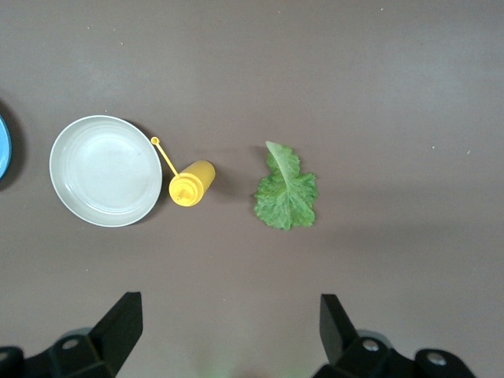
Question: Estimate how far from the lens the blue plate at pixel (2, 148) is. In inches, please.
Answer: Roughly 20.9 in.

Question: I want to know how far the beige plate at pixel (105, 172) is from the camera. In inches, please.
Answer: Roughly 21.6 in.

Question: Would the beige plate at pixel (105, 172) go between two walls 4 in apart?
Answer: No.

